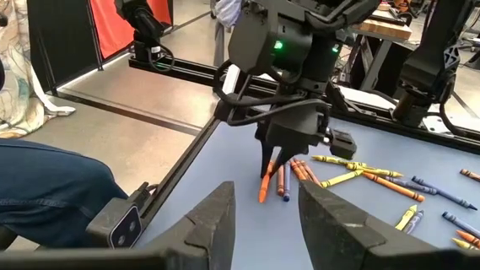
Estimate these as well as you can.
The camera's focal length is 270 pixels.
Shifting the gripper to the camera's right: is that moving closer to the yellow crayon at <412, 210>? yes
To grab the orange crayon at <404, 191>, should the gripper move toward the right or left side of the image? right
Which side edge of the image, right or left, would the blue crayon at <447, 215> reach if pushed sideways along the longest route out? left
After a left-right mirror of this image, would the yellow crayon at <412, 210> sit in the left or right half? left
To set a sponge in the opposite half of the image from the orange crayon at <404, 191>, should the robot put it in the left or right half? left
